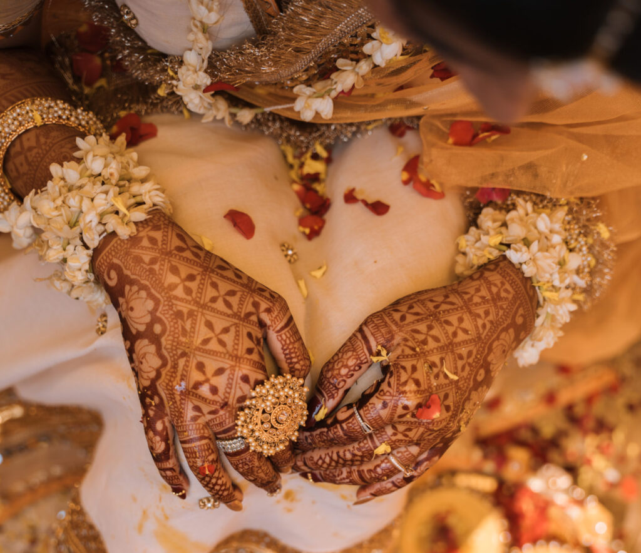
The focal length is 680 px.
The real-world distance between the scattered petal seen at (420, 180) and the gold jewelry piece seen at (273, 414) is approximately 6.7 in.
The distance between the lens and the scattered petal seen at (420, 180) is 16.3 in.
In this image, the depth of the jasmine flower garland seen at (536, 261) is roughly 15.1 in.
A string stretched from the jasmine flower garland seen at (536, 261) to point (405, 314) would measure 3.3 in.
